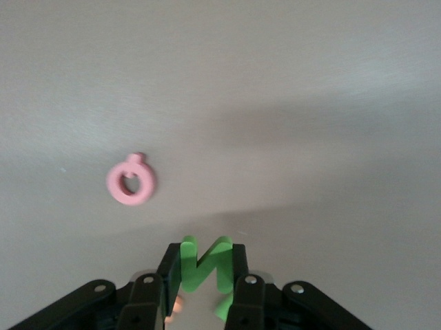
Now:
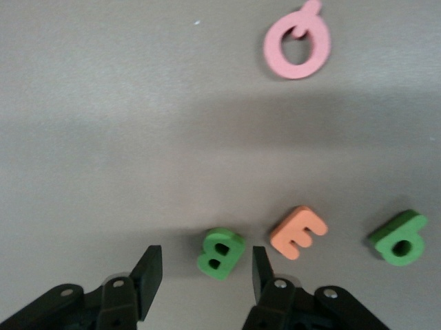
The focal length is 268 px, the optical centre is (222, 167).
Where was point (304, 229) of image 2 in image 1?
hidden
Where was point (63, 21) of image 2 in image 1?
out of view
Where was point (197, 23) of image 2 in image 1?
[63, 170]
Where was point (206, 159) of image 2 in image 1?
[86, 260]
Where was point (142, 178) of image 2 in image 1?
[41, 278]
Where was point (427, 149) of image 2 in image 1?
[240, 239]
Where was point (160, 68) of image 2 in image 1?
[42, 201]
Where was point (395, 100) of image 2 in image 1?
[210, 208]
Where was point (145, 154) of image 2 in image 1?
[41, 261]
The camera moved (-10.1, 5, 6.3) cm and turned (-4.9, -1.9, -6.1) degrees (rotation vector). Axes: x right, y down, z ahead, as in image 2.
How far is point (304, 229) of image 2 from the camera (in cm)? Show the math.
Same point in image 1: hidden, so can't triangulate
Depth by eye ≈ 16.7 cm
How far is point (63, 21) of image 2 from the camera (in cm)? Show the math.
Same point in image 1: out of view, so can't triangulate
Depth by eye ≈ 15.0 cm
